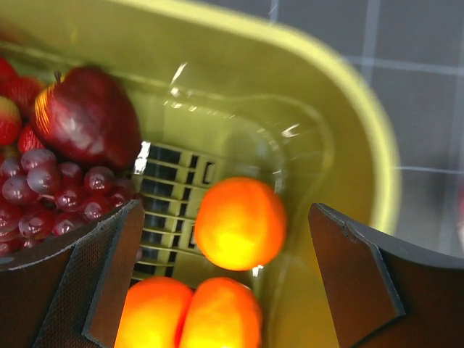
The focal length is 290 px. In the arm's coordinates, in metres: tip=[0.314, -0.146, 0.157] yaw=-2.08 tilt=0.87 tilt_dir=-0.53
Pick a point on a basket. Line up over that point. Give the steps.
Basket: pixel (257, 117)
Spot straight below the gripper: (224, 200)
Gap right in the image ~ 0.030 m
Gap up in the image ~ 0.071 m
Image right, in the arm's axes = (cos(yaw), sin(yaw)) = (cos(-2.08), sin(-2.08)) = (-0.487, -0.873)
Image up, in the arm's axes = (-sin(yaw), cos(yaw)) = (0.873, -0.487)
Move = gap right * image right + gap up * image up = 0.030 * (-0.487, -0.873) + 0.071 * (0.873, -0.487) = (0.047, -0.061) m
New position = tip + move = (0.314, -0.146) + (0.047, -0.061) = (0.361, -0.207) m
Distance to move = sqrt(0.047**2 + (-0.061)**2) = 0.077 m
Lined up already (within 0.02 m)? 0.077 >= 0.02, so no
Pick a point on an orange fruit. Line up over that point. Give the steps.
Orange fruit: pixel (241, 225)
Spot straight below the gripper: (224, 200)
Gap right in the image ~ 0.011 m
Gap up in the image ~ -0.016 m
Image right, in the arm's axes = (cos(yaw), sin(yaw)) = (cos(-2.08), sin(-2.08)) = (-0.487, -0.873)
Image up, in the arm's axes = (-sin(yaw), cos(yaw)) = (0.873, -0.487)
Move = gap right * image right + gap up * image up = 0.011 * (-0.487, -0.873) + (-0.016) * (0.873, -0.487) = (-0.019, -0.002) m
New position = tip + move = (0.314, -0.146) + (-0.019, -0.002) = (0.295, -0.148) m
Distance to move = sqrt((-0.019)**2 + (-0.002)**2) = 0.019 m
Lined up already (within 0.02 m)? 0.019 < 0.02, so yes
